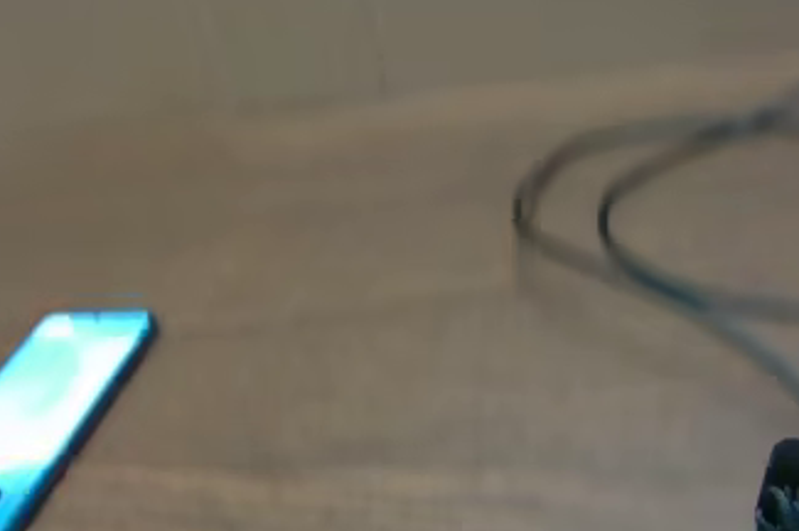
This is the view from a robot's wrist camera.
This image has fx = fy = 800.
<question>my fingertips and the phone at x=43, y=401, less than 27 centimeters apart? Write 1 for yes and 0 for no.</question>
<answer>0</answer>
